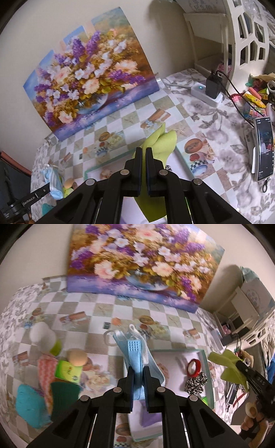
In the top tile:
Estimate the real-world distance between the lime green cloth at (161, 144) and the spot at (84, 151). Measure in inches.
14.6 in
In the actual world, the spot at (175, 35) is how far from the spot at (231, 142) (inches)?
18.9 in
Which lies at the greater depth: the spot at (84, 151) or the spot at (217, 59)?
the spot at (217, 59)
Can you tell how far the lime green cloth at (161, 144) is from the camera (inches)?
5.2 in
I need to know: is the spot at (100, 107) nearer the camera than the spot at (130, 173) is? Yes or no?
no
